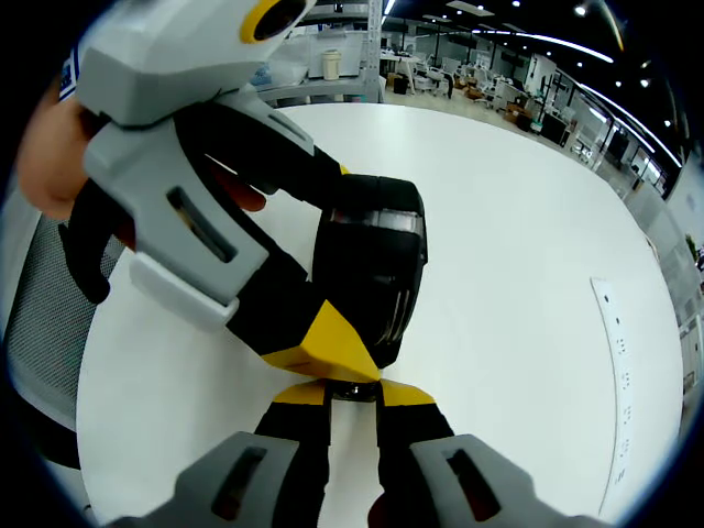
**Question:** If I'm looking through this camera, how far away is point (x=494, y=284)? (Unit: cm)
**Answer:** Approximately 16.5 cm.

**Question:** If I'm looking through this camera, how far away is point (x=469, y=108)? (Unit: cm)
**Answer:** Approximately 291.9 cm.

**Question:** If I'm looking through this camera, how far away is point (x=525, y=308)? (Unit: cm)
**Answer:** Approximately 15.2 cm.

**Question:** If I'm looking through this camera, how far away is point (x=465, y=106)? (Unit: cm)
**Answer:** Approximately 298.5 cm.

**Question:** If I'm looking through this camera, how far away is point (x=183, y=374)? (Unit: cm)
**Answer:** Approximately 11.9 cm.

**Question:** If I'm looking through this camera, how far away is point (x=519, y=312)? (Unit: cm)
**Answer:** Approximately 15.1 cm.

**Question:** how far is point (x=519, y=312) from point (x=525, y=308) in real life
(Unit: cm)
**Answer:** Best guess: 0.8 cm.

